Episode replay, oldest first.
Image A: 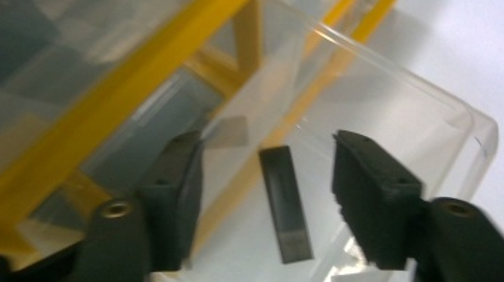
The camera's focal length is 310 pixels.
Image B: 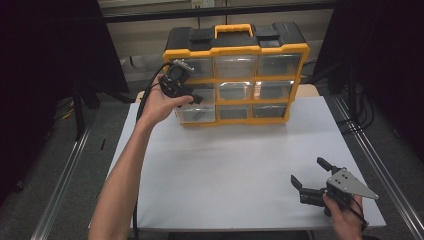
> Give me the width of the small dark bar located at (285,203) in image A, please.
Best guess: 15 millimeters.
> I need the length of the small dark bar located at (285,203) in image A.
59 millimeters, roughly.
